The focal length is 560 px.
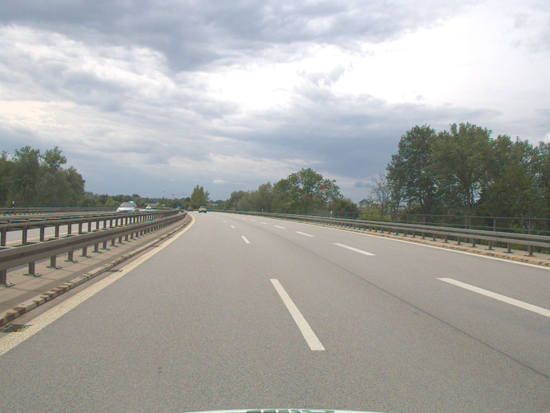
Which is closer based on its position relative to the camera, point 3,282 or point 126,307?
point 126,307

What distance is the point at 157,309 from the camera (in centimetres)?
821

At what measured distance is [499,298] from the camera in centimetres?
967

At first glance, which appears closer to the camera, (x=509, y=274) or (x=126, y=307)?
(x=126, y=307)

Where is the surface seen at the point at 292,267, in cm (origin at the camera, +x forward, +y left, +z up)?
(1437, -44, -150)

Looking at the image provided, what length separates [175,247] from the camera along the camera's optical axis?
68.4 ft

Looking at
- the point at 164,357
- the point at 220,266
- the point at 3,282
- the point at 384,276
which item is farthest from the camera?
the point at 220,266

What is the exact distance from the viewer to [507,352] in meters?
6.06

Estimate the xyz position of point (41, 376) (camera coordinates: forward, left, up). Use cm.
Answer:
(496, 211, -146)

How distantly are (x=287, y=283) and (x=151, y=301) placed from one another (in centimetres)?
334

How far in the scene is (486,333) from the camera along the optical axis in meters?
7.00

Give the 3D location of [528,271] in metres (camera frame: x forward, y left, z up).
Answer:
(13.78, -6.21, -1.50)

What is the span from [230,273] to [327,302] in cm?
425

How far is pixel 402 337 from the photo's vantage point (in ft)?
22.0

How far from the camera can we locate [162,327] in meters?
7.03

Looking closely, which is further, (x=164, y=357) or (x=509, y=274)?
(x=509, y=274)

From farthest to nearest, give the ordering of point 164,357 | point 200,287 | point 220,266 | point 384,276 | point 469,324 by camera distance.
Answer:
point 220,266 → point 384,276 → point 200,287 → point 469,324 → point 164,357

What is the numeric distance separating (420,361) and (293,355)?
129 cm

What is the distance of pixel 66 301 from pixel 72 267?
3563 millimetres

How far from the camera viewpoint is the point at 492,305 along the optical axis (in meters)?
8.93

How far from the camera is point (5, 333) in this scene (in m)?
6.66

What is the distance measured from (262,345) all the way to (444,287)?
5.85m

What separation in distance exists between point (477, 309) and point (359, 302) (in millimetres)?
1813
